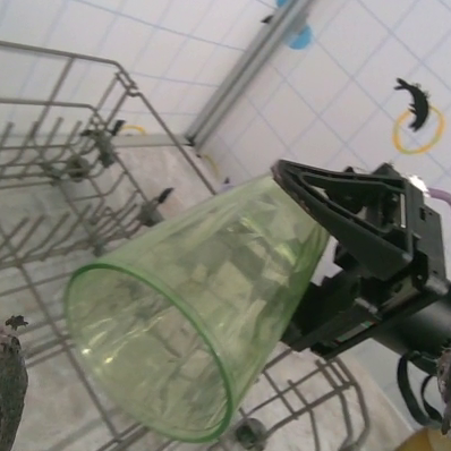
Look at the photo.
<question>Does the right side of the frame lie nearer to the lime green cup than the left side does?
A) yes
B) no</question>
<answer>B</answer>
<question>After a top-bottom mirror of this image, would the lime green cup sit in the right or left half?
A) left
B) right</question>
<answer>A</answer>
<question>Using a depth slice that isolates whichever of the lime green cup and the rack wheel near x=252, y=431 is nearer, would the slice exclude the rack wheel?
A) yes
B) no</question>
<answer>A</answer>
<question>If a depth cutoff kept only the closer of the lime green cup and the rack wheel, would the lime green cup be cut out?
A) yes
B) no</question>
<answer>B</answer>
